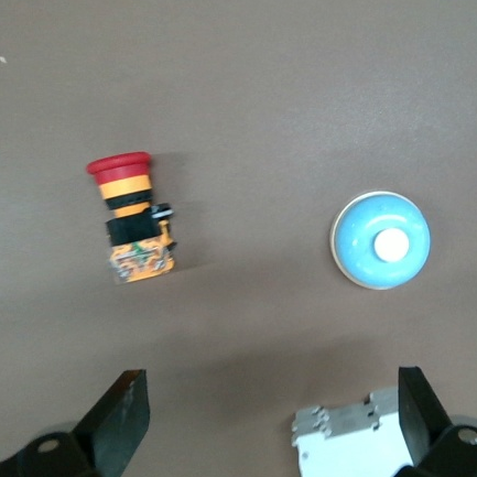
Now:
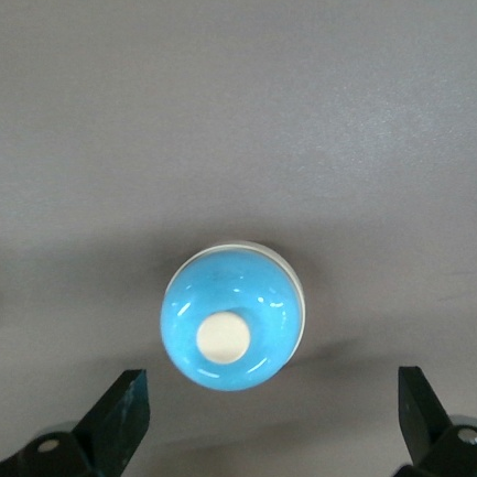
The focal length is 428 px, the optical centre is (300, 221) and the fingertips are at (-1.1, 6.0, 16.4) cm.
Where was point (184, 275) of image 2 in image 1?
[355, 211]
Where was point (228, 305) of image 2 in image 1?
[390, 225]
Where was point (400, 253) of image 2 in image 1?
out of view
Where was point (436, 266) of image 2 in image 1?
out of view
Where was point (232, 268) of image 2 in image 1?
[387, 203]
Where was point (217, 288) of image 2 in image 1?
[382, 215]
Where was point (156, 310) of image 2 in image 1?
[325, 242]
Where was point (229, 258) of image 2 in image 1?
[382, 198]
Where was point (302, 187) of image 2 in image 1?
[416, 152]
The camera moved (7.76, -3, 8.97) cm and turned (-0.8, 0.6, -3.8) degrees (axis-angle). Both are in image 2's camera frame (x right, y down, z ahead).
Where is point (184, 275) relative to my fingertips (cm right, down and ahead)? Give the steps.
In image 1: (355, 211)
Lens distortion: small
Without the rotation = (355, 211) rotated by (0.8, -0.6, 3.8) degrees = (351, 209)
Shift in x = 351 − 184 = 167 px
Pixels from centre = 351 − 300 = 51 px
Depth = (focal length × move right − pixels from centre × move ahead) / shift = (428 × 7.76 − 51 × 8.97) / 167 = (3321.28 − 457.47) / 167 = 2863.81 / 167 = 17.1 cm
Right of the camera = (x − centre x) × depth / focal length = (184 − 300) × 17.1 / 428 = -4.6 cm
Down from the camera = (y − centre y) × depth / focal length = (275 − 221) × 17.1 / 428 = 2.2 cm
From the fingertips = (right, down, depth) − fingertips = (-4.6, 2.2, 17.1) − (-1.1, 6.0, 16.4) = (-3.5, -3.8, 0.7) cm
Between the fingers? no
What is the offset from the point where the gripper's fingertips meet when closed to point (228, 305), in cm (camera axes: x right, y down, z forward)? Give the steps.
In image 1: (390, 225)
Lens distortion: small
Without the rotation = (390, 225) rotated by (0.8, -0.6, 3.8) degrees = (385, 225)
Shift in x = 385 − 228 = 157 px
Pixels from centre = 385 − 300 = 85 px
Depth = (focal length × move right − pixels from centre × move ahead) / shift = (428 × 7.76 − 85 × 8.97) / 157 = (3321.28 − 762.45) / 157 = 2558.83 / 157 = 16.3 cm
Right of the camera = (x − centre x) × depth / focal length = (228 − 300) × 16.3 / 428 = -2.7 cm
Down from the camera = (y − centre y) × depth / focal length = (305 − 221) × 16.3 / 428 = 3.2 cm
From the fingertips = (right, down, depth) − fingertips = (-2.7, 3.2, 16.3) − (-1.1, 6.0, 16.4) = (-1.6, -2.8, -0.1) cm
Between the fingers? no
